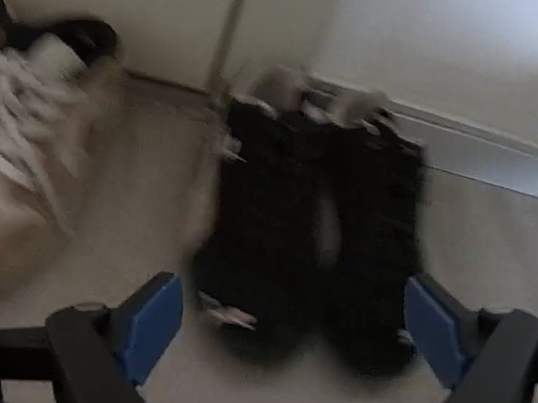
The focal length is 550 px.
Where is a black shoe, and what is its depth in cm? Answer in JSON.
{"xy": [256, 269], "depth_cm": 33.8}
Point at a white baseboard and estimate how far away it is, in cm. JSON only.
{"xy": [483, 154], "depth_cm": 54.5}
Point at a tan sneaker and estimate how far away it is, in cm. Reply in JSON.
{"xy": [1, 201], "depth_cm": 30.2}
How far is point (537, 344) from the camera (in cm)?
8.2
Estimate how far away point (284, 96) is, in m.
0.416
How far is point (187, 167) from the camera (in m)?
0.448
